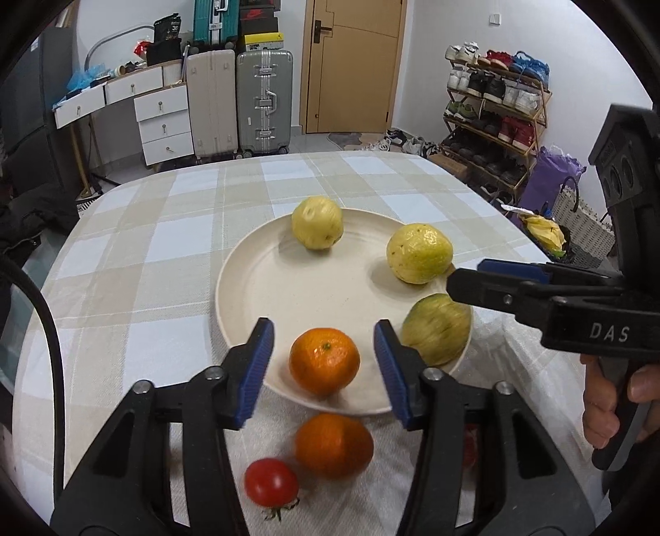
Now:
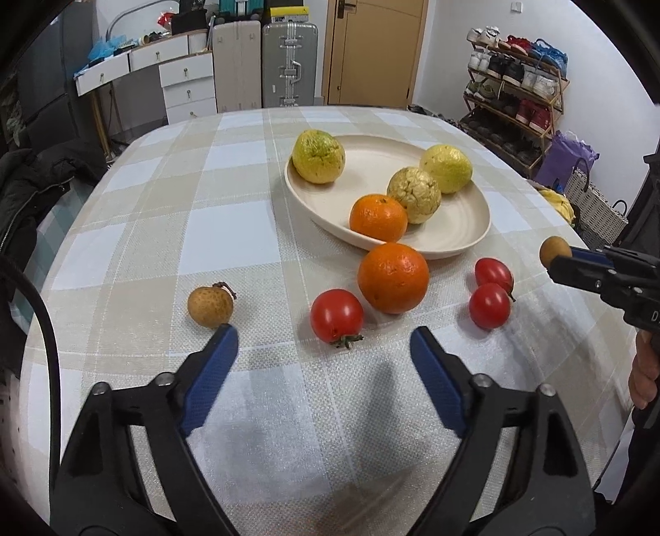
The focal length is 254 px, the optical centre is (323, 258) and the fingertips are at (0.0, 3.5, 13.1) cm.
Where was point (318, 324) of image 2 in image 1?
[250, 493]
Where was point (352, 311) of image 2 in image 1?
[284, 481]
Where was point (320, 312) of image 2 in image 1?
[252, 484]
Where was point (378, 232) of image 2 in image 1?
[319, 388]
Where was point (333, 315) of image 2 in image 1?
[263, 489]
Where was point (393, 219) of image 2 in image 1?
[336, 368]
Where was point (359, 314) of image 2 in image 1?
[292, 483]
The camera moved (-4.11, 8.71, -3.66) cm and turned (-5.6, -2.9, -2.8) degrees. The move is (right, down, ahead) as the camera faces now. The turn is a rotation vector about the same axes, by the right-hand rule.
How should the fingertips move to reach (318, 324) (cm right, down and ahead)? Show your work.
Match in image 1: (250, 493)
Lens distortion: too large to triangulate
Depth by eye ≈ 14.8 cm
Right of the camera = (x − centre x) × depth / focal length = (318 − 323) × 14.8 / 254 = -0.3 cm
Down from the camera = (y − centre y) × depth / focal length = (324 − 258) × 14.8 / 254 = 3.8 cm
From the fingertips = (right, down, depth) − fingertips = (-0.3, 3.8, 14.8) − (0.0, 3.5, 13.1) = (-0.3, 0.3, 1.7) cm
If I closed now, would that point be between the fingertips? no
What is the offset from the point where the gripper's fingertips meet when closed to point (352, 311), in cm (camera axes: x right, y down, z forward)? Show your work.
Match in image 1: (284, 481)
Lens distortion: too large to triangulate
Depth by eye ≈ 14.7 cm
Right of the camera = (x − centre x) × depth / focal length = (352 − 323) × 14.7 / 254 = 1.7 cm
Down from the camera = (y − centre y) × depth / focal length = (311 − 258) × 14.7 / 254 = 3.1 cm
From the fingertips = (right, down, depth) − fingertips = (1.7, 3.1, 14.7) − (0.0, 3.5, 13.1) = (1.7, -0.4, 1.6) cm
If I closed now, would that point be between the fingertips? no
